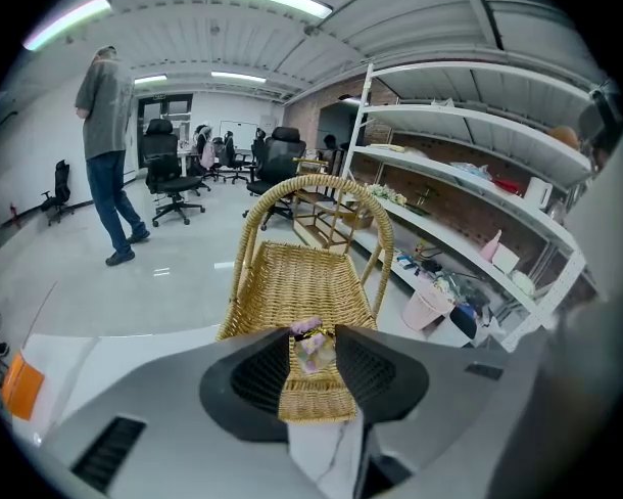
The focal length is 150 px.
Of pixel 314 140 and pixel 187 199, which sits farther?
pixel 314 140

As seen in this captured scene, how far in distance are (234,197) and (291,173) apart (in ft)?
4.214

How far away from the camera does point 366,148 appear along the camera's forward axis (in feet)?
4.143

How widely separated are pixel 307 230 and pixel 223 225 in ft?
3.143

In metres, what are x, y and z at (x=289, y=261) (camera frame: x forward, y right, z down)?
(0.244, -0.035, 0.019)

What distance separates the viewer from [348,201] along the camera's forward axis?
1.679 metres

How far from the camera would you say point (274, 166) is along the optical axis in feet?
5.682

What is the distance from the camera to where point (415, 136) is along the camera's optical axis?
1310mm

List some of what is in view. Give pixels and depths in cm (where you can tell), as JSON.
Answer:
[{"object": "arched handle", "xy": [318, 179], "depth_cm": 10.9}, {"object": "wicker basket", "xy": [300, 276], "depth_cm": 23.5}, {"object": "small wrapped packet", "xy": [314, 352]}]

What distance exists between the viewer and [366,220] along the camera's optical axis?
1.680m

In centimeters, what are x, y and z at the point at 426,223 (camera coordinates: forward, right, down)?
(97.7, 84.9, -19.2)

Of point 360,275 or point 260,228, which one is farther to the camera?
point 260,228

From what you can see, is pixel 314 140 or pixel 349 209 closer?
pixel 349 209

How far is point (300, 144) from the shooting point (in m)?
1.669

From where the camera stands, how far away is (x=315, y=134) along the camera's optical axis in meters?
2.926

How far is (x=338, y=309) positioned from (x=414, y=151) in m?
1.680

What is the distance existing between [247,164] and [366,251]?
3.452 meters

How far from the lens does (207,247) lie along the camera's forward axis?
47.13 inches
